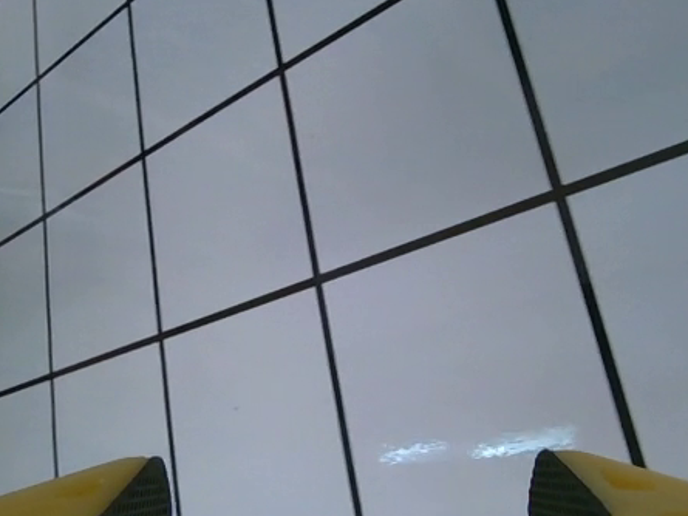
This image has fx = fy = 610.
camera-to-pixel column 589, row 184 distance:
19.2 cm
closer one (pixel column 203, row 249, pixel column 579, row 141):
pixel column 579, row 141
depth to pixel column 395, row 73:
24.1 cm
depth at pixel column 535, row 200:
20.2 cm
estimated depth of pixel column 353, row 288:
23.8 cm
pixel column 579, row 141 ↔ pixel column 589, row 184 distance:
1.5 cm
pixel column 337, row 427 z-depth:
23.4 cm
